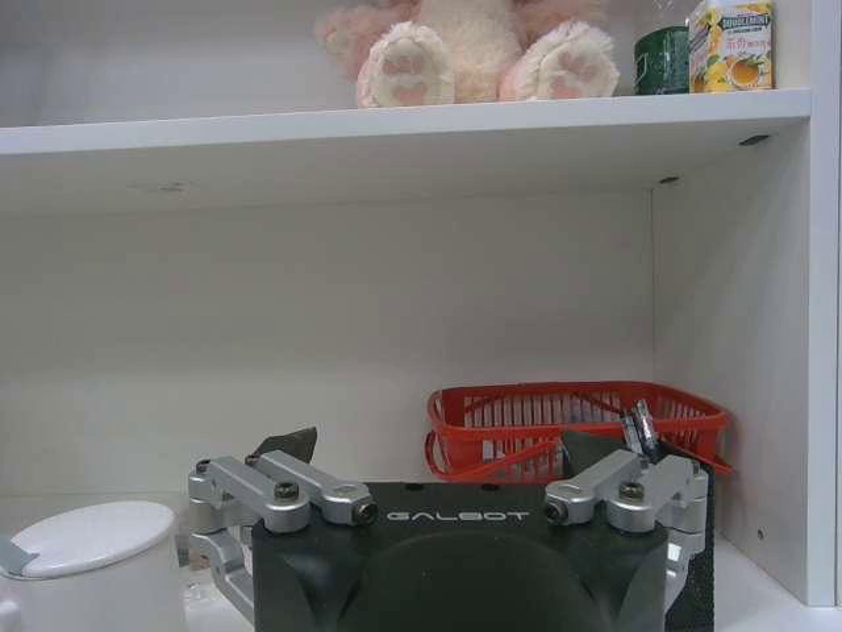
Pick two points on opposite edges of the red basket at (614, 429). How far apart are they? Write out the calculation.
True size ~ 26.4 cm
Endpoints: (426, 438), (727, 424)
Size in the image = sqrt((727 - 426)**2 + (438 - 424)**2) = 301 px
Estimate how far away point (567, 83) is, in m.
0.355
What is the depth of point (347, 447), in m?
0.593
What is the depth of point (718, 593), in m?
0.368
